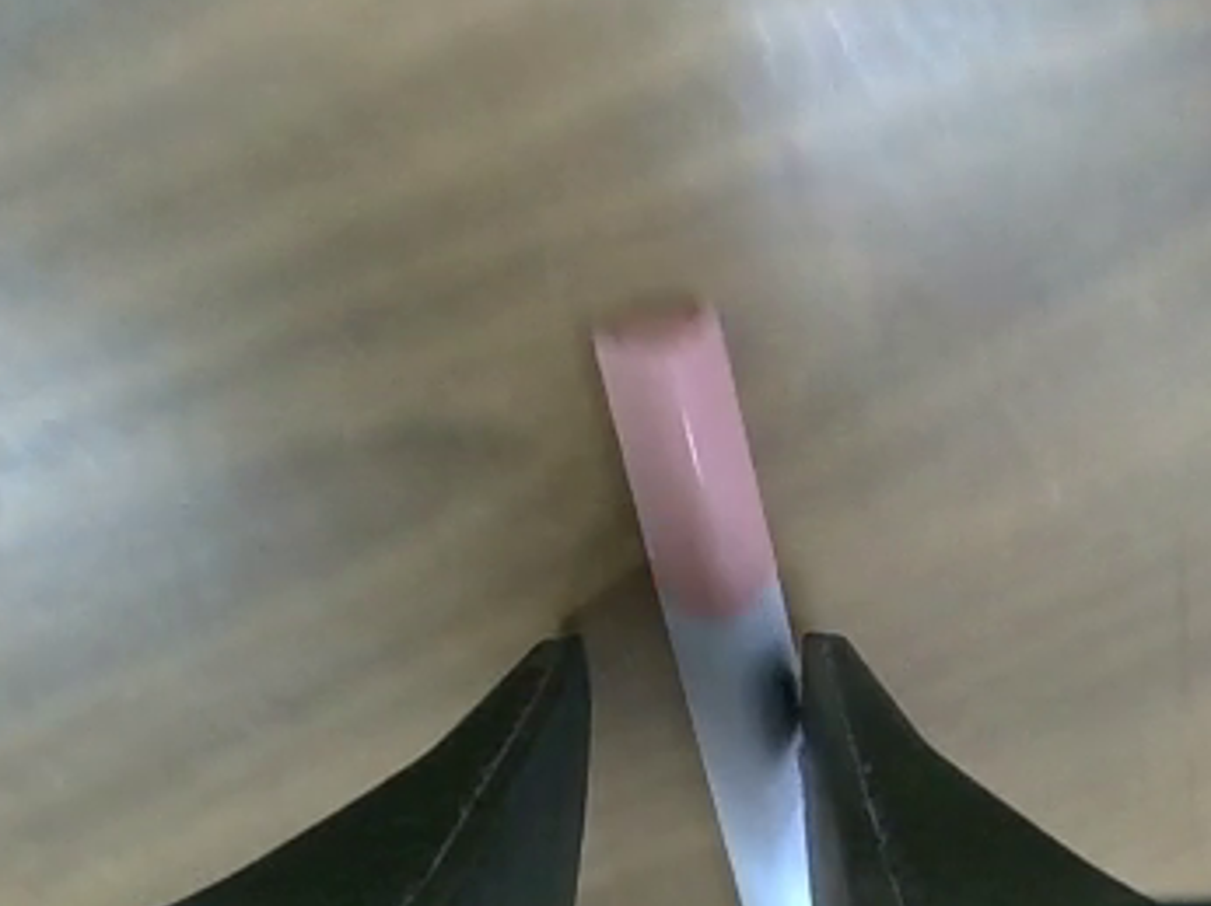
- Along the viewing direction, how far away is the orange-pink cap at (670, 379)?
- 131 millimetres
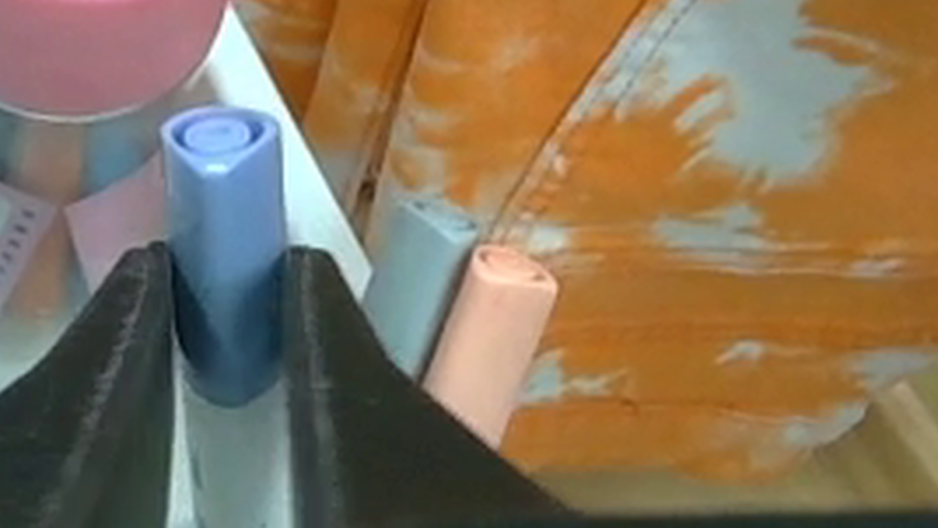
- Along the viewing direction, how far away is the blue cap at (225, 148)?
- 135 millimetres
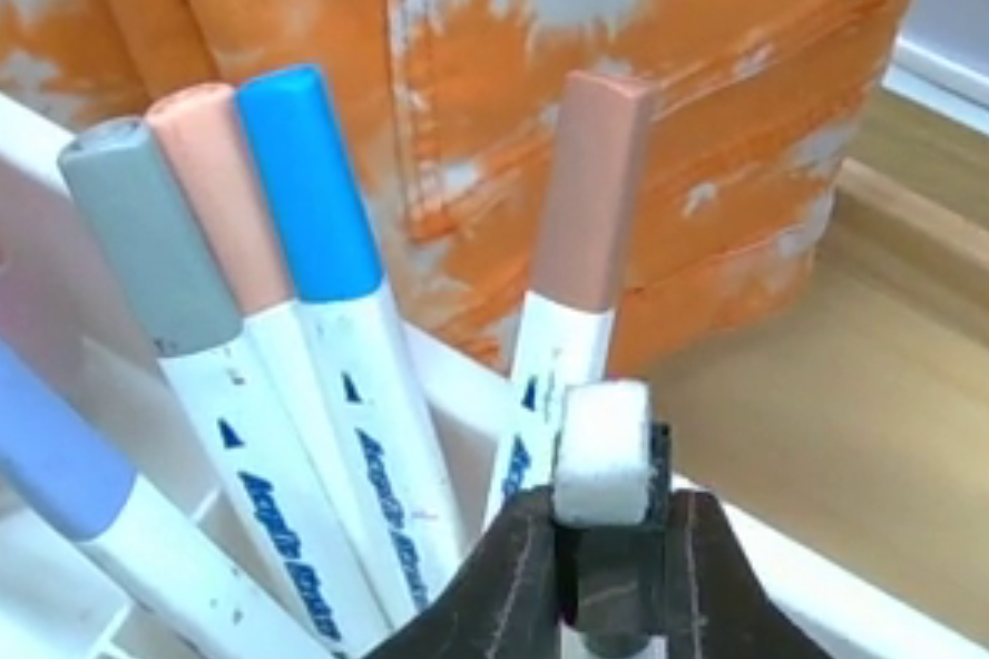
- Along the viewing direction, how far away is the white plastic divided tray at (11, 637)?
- 227 millimetres
